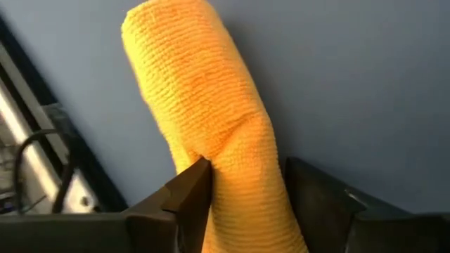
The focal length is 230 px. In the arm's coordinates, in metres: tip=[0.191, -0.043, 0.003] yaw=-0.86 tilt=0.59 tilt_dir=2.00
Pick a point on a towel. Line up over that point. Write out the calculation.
Towel: pixel (210, 133)
Where the gripper would land: (248, 167)
Gap right in the image ≈ -0.006 m
Gap up in the image ≈ 0.020 m
Image right, in the arm's axes = (cos(yaw), sin(yaw)) = (cos(-0.86), sin(-0.86)) = (0.652, -0.758)
Image up, in the arm's axes = (-sin(yaw), cos(yaw)) = (0.758, 0.652)
Move = gap right × image right + gap up × image up = -0.006 × (0.652, -0.758) + 0.020 × (0.758, 0.652) = (0.011, 0.018) m
Target = tip + move = (0.191, -0.043) + (0.011, 0.018) = (0.202, -0.025) m
Distance to move = √(0.011² + 0.018²) = 0.021 m
Lined up to begin with (within 0.02 m)? 0.021 ≥ 0.02, so no
